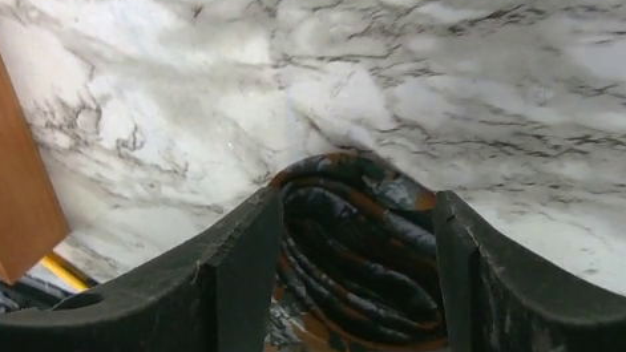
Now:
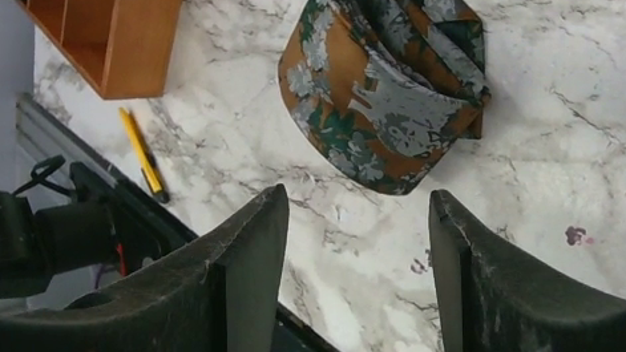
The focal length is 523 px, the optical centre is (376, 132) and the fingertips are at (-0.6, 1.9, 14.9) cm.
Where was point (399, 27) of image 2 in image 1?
[348, 222]
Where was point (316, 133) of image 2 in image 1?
out of view
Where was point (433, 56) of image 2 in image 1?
[400, 245]
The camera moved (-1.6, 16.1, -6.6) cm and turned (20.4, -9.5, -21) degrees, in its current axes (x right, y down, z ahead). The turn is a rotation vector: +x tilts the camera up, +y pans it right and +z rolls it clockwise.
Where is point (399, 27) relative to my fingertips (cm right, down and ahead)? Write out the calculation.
In image 1: (348, 222)
Lens distortion: small
With the camera's turn undone = (348, 222) rotated by (-20.4, 9.5, 21) degrees = (364, 429)
Shift in y = 429 − 27 = 402 px
Pixels from centre = 429 − 132 = 297 px
Depth = (focal length × move down − pixels from centre × move ahead) ÷ shift = (523 × 16.1 − 297 × (-6.6)) ÷ 402 = (8420.3 − (-1960.2)) ÷ 402 = 10380.5 ÷ 402 = 25.8 cm
Right of the camera = (x − centre x) × depth ÷ focal length = (399 − 376) × 25.8 ÷ 523 = 1.1 cm
Down from the camera = (y − centre y) × depth ÷ focal length = (27 − 132) × 25.8 ÷ 523 = -5.2 cm
Offset = (right, down, depth) − fingertips = (1.1, -5.2, 25.8) − (-0.6, 1.9, 14.9) = (1.7, -7.1, 10.9) cm
Is that point where the fingertips would close? no
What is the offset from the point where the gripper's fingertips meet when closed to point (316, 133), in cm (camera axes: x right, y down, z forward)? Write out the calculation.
In image 1: out of view, so can't triangulate
Depth by eye ≈ 24.4 cm
Right of the camera = (x − centre x) × depth ÷ focal length = (316 − 376) × 24.4 ÷ 523 = -2.8 cm
Down from the camera = (y − centre y) × depth ÷ focal length = (133 − 132) × 24.4 ÷ 523 = 0.0 cm
Offset = (right, down, depth) − fingertips = (-2.8, 0.0, 24.4) − (-0.6, 1.9, 14.9) = (-2.2, -1.9, 9.5) cm
Is that point where the fingertips would close? no
